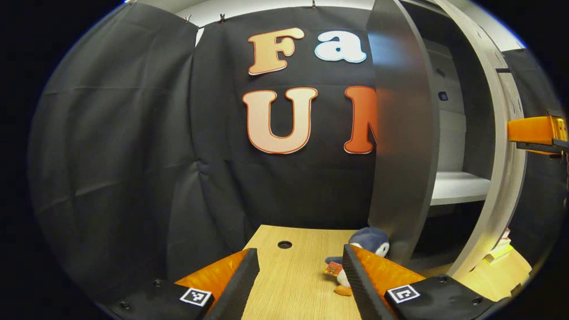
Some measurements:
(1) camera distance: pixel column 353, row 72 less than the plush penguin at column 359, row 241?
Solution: No.
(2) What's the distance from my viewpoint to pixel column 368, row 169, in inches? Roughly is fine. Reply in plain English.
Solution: The distance from the camera to pixel column 368, row 169 is 27 inches.
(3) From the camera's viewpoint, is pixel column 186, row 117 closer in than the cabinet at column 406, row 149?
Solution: No.
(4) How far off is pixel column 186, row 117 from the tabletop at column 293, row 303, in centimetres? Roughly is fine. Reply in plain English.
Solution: As the crow flies, the tabletop at column 293, row 303 to pixel column 186, row 117 is 93 centimetres.
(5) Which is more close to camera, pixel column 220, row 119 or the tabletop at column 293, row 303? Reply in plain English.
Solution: In the depth comparison of pixel column 220, row 119 and the tabletop at column 293, row 303, the closer one is the tabletop at column 293, row 303.
